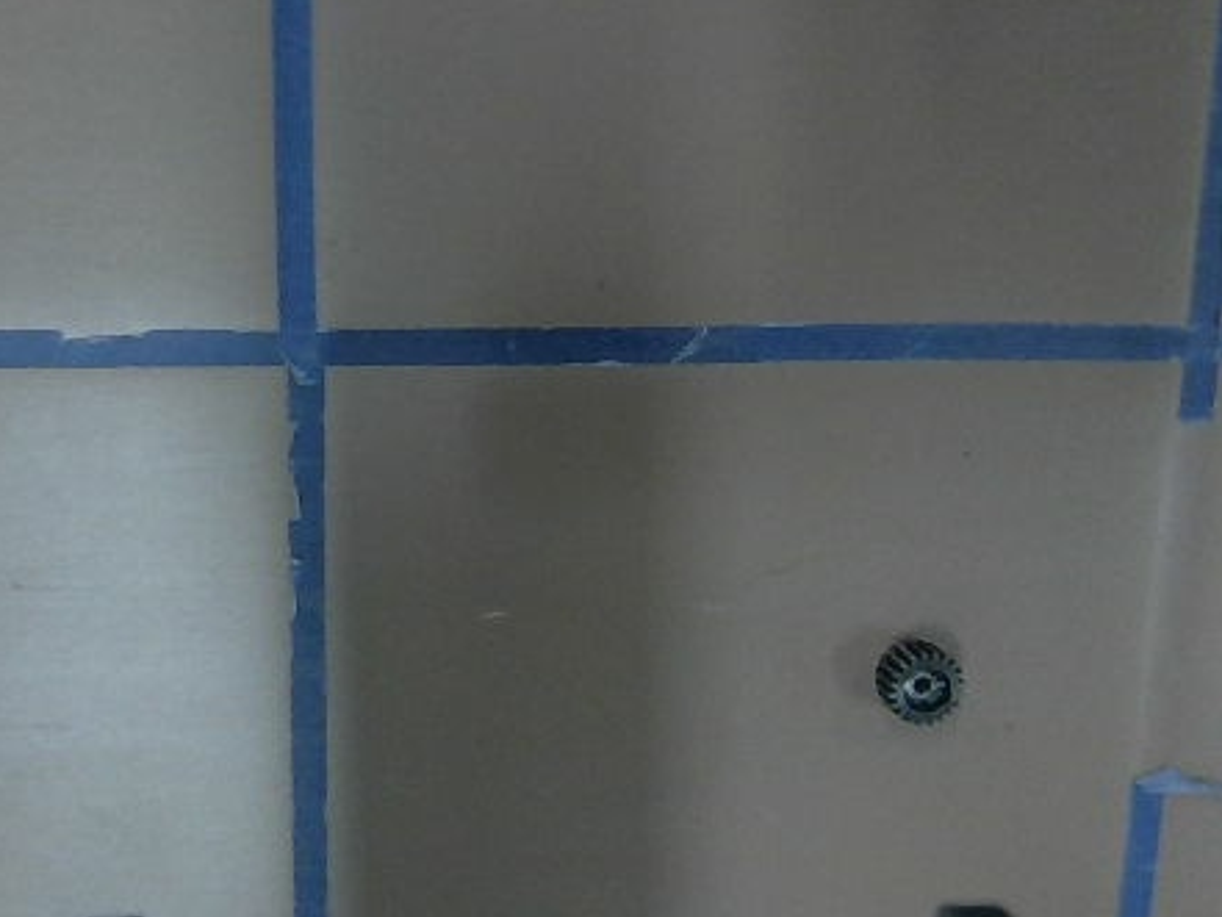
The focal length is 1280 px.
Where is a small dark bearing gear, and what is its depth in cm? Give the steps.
Pixel: (915, 674)
Opposite edges: (887, 650), (950, 713)
Span in the image = √((950 - 887)² + (713 - 650)²) = 89 px
Real span ≈ 2.4 cm
Depth = focal length × real span / span in the image = 1280 × 2.4 / 89 = 34.5 cm
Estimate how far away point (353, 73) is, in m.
0.311
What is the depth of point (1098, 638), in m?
0.345
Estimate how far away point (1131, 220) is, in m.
0.322
